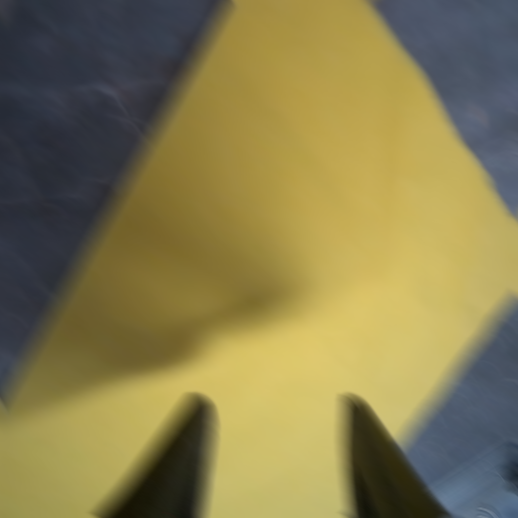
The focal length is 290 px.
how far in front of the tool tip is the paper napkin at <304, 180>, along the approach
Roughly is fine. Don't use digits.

Four centimetres

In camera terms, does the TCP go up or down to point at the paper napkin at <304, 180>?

Up

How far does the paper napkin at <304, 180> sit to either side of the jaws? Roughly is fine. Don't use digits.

Right one centimetre

